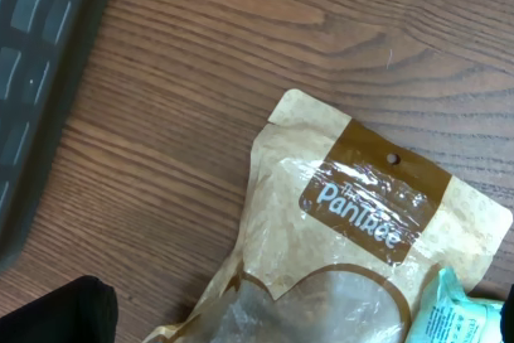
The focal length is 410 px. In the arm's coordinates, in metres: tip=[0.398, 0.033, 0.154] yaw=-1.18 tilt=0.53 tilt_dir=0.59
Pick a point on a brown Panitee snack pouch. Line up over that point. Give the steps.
Brown Panitee snack pouch: at (360, 217)
Going straight down, the gripper lands at: (330, 229)
Error right in the picture ≈ 0.017 m
Error up in the picture ≈ 0.007 m
Picture right, in the arm's axes = (cos(yaw), sin(yaw)) = (cos(-1.18), sin(-1.18)) = (0.381, -0.925)
Picture up, in the arm's axes = (-sin(yaw), cos(yaw)) = (0.925, 0.381)
Move = error right × picture right + error up × picture up = 0.017 × (0.381, -0.925) + 0.007 × (0.925, 0.381) = (0.013, -0.013) m
New position = tip + move = (0.398, 0.033) + (0.013, -0.013) = (0.411, 0.020) m
Distance to move = √(0.013² + (-0.013)²) = 0.018 m
Lined up before moving (within 0.02 m)? 0.018 < 0.02, so yes
